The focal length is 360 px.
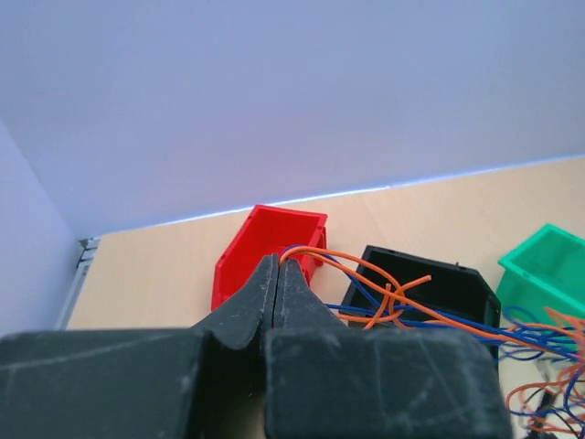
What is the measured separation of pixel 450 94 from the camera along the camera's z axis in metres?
0.634

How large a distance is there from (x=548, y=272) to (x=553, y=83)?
0.374m

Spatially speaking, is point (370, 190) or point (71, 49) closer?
point (71, 49)

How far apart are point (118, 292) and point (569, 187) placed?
833mm

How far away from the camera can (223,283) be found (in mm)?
489

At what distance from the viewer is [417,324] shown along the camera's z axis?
1.526ft

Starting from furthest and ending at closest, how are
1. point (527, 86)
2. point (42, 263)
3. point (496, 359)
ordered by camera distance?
point (527, 86) > point (42, 263) > point (496, 359)

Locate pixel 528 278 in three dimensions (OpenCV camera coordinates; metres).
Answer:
(0.278, 0.064, 0.421)

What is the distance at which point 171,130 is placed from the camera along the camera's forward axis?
0.595 metres

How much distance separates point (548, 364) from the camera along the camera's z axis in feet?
1.374

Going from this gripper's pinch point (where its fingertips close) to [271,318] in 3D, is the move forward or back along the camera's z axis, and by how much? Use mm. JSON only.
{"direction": "back", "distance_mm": 65}

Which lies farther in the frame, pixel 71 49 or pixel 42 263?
pixel 42 263

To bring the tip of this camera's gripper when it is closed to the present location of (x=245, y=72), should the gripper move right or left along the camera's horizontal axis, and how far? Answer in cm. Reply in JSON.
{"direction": "left", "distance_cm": 7.2}

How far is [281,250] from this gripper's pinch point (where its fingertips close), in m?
0.453

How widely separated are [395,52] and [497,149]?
12.52 inches

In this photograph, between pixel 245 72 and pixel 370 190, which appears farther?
pixel 370 190

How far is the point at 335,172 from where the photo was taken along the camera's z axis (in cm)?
69.8

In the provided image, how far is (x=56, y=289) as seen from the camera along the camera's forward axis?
59.8 cm

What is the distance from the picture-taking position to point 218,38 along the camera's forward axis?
52.1cm

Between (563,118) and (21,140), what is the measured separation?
98.2 cm

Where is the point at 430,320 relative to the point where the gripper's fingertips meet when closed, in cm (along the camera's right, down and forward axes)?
(18.3, 11.0, 31.8)

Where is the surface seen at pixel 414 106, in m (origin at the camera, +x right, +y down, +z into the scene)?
(0.214, -0.211, 0.637)

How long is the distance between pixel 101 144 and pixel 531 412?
69.9cm

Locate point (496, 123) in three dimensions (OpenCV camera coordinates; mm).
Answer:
(389, -196, 684)

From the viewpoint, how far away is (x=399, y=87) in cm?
61.0

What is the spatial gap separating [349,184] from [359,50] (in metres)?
0.250

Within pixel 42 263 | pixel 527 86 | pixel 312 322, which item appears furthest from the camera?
pixel 527 86
